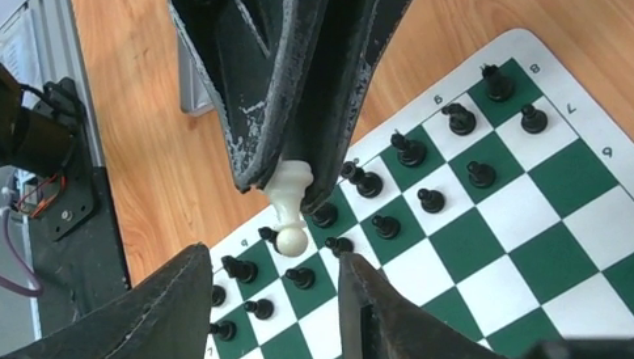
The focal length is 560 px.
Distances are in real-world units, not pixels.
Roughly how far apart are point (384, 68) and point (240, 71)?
0.949ft

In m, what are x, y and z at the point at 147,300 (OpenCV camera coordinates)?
(-0.032, 0.023, 0.103)

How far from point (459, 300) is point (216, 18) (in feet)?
0.800

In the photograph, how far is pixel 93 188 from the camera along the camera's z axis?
1.857 ft

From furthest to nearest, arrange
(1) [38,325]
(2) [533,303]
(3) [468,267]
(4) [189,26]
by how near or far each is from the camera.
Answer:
(1) [38,325] → (3) [468,267] → (2) [533,303] → (4) [189,26]

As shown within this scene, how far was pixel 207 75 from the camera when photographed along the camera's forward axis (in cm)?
16.7

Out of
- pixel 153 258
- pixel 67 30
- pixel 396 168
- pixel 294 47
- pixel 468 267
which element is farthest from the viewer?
pixel 67 30

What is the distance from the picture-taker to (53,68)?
0.692 metres

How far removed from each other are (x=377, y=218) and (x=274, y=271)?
0.100 metres

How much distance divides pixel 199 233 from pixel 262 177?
0.352m

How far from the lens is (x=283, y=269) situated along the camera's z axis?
42.3 centimetres

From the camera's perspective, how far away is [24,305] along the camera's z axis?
572mm

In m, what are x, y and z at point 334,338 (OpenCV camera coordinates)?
(0.012, 0.109, 0.384)

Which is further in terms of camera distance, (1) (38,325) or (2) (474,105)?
(1) (38,325)

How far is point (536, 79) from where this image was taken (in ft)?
1.219

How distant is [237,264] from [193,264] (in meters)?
0.302

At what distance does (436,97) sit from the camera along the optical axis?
405mm

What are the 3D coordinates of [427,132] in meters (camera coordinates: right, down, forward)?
(0.077, -0.032, 0.399)

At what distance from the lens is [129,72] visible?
61.0 cm

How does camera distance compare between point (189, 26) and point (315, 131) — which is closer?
point (315, 131)

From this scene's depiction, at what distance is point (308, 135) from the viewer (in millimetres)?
155

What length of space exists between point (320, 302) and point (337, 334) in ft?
0.088

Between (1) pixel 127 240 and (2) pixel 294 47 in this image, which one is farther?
(1) pixel 127 240
